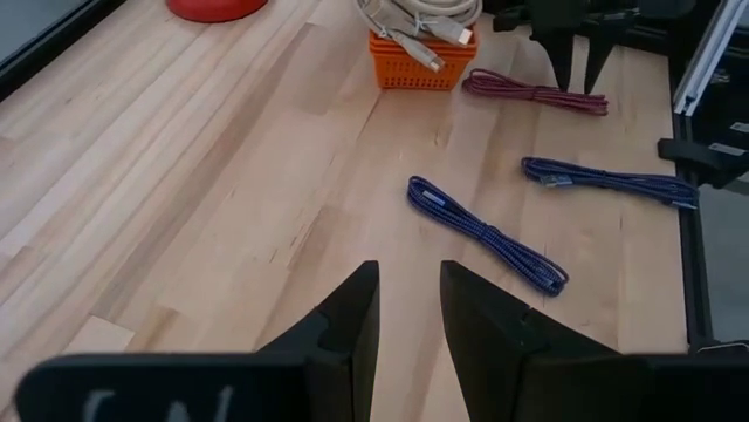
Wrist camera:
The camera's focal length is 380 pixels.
Distance from the claw tips to the orange basket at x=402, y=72 is estimated at 36 centimetres.
